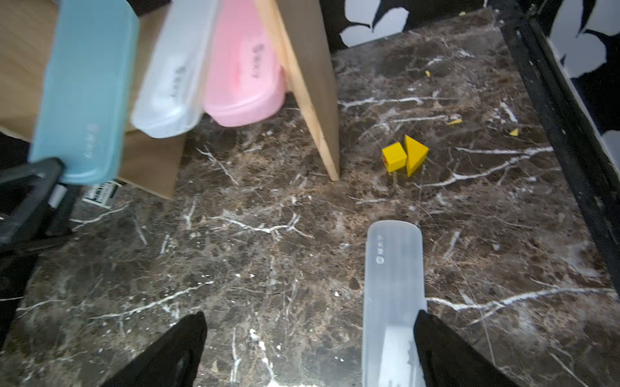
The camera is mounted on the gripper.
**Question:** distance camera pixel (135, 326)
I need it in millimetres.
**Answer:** 416 millimetres

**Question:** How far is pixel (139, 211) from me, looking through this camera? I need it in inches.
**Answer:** 20.3 inches

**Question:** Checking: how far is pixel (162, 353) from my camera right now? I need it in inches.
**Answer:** 2.7 inches

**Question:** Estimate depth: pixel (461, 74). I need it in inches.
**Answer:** 15.2 inches

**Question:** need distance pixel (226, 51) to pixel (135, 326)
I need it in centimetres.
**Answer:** 48.6 centimetres

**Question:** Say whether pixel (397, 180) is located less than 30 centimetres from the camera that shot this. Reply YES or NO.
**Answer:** NO

